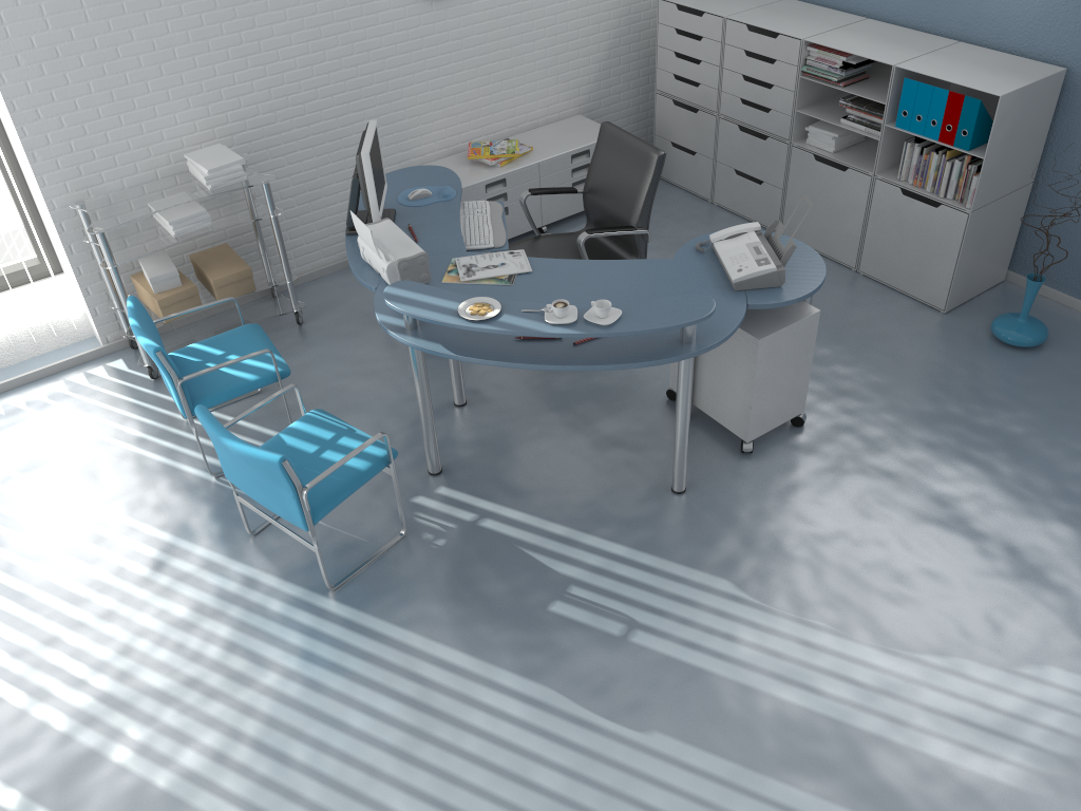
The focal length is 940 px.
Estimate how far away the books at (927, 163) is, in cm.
472.7
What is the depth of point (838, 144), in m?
5.223
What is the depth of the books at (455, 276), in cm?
392.7
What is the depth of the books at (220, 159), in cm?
457.6
